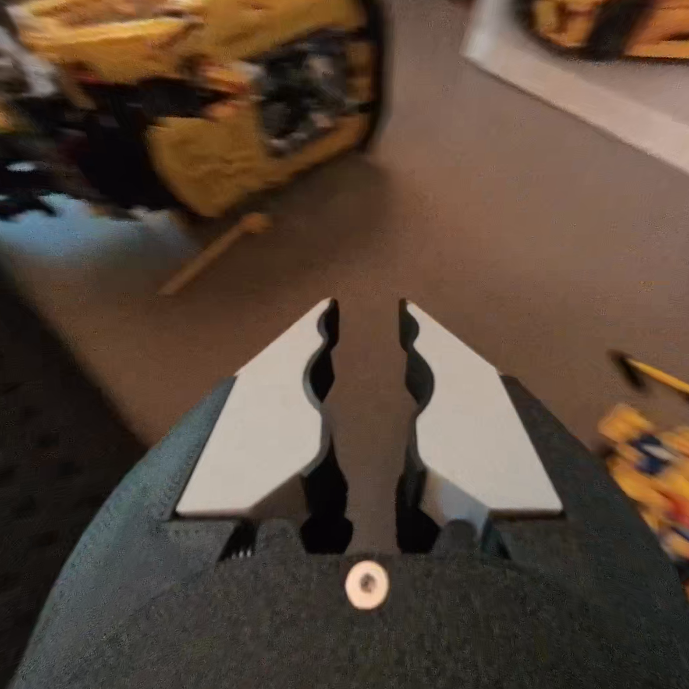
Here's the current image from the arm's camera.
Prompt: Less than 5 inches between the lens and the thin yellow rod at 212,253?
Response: no

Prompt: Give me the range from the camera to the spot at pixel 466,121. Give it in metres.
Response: 0.303 metres

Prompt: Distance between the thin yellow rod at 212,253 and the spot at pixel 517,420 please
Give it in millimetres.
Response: 245 millimetres

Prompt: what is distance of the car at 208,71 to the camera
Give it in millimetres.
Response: 195 millimetres

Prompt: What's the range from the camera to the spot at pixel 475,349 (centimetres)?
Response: 22.2 centimetres

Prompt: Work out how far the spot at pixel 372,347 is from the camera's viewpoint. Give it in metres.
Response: 0.230 metres

